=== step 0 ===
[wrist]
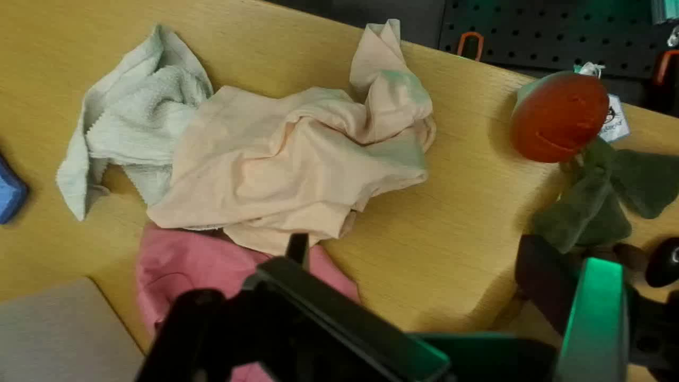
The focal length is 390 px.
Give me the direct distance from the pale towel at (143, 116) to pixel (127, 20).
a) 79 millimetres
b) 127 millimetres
b) 127 millimetres
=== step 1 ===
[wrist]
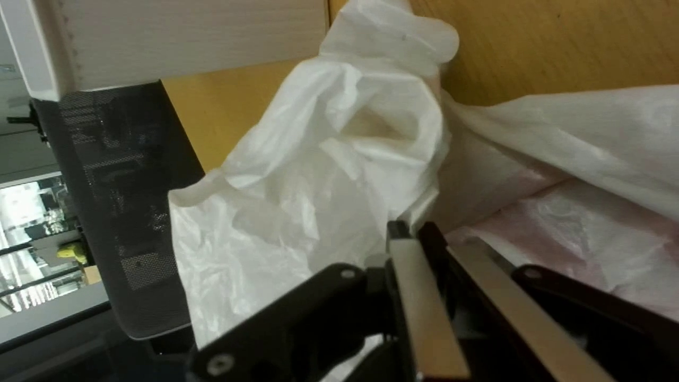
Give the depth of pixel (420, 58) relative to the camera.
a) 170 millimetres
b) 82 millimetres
a) 170 millimetres
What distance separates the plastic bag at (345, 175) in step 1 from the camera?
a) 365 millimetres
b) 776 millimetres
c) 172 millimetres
c) 172 millimetres
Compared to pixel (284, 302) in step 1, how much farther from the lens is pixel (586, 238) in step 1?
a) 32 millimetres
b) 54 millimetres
b) 54 millimetres
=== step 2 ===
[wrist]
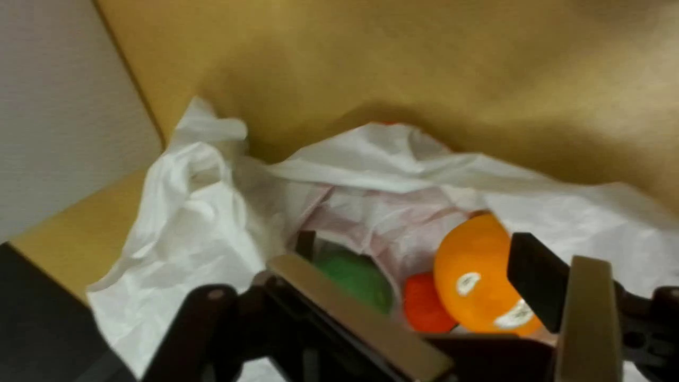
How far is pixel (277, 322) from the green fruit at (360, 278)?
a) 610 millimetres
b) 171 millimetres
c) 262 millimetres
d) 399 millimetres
b) 171 millimetres
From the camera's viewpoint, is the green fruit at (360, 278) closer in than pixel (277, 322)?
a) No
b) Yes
a) No
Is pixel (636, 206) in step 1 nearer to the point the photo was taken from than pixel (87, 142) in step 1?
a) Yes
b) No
a) Yes
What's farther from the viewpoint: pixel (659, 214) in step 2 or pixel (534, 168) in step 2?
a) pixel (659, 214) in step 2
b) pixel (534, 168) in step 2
b) pixel (534, 168) in step 2
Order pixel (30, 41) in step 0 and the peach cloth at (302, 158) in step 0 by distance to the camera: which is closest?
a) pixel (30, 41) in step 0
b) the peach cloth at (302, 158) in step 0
b) the peach cloth at (302, 158) in step 0
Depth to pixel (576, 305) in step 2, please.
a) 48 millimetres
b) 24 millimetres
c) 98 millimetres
c) 98 millimetres
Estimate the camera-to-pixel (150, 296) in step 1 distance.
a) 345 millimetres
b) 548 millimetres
b) 548 millimetres
